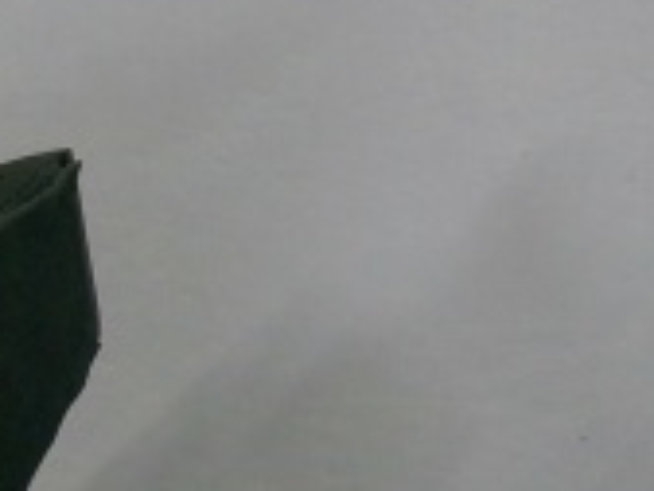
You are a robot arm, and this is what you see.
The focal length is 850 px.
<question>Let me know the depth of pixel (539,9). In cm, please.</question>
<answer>16.6</answer>
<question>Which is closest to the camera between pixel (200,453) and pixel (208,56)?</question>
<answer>pixel (200,453)</answer>
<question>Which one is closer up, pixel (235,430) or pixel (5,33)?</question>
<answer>pixel (235,430)</answer>
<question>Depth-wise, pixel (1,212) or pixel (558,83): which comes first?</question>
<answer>pixel (1,212)</answer>
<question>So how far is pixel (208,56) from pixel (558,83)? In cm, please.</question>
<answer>6.5</answer>
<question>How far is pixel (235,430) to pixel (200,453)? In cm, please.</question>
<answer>0.6</answer>
